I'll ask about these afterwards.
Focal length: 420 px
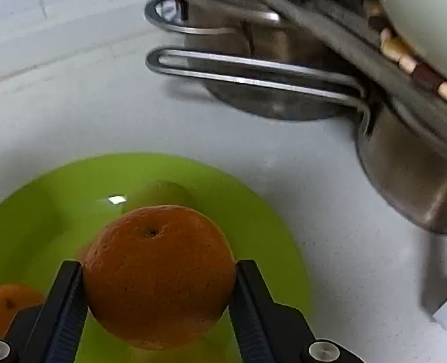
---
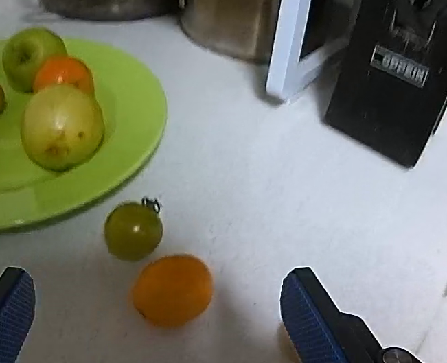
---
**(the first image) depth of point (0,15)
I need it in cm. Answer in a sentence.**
From where the picture was taken, point (0,15) is about 35.6cm away.

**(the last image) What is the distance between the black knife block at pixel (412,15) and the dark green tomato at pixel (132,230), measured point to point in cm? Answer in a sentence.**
From the black knife block at pixel (412,15) to the dark green tomato at pixel (132,230) it is 21.8cm.

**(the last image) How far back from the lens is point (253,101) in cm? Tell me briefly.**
The estimated depth of point (253,101) from the camera is 33.2cm.

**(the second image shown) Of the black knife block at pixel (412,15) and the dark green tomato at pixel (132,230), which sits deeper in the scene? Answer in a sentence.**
Between the black knife block at pixel (412,15) and the dark green tomato at pixel (132,230), the greater distance from the camera belongs to the black knife block.

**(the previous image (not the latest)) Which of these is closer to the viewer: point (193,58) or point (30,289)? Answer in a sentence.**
From the camera's viewpoint, the closer of point (193,58) and point (30,289) is point (30,289).

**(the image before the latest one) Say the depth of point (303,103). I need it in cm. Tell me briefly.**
Looking through the camera, point (303,103) is about 33.9cm away.

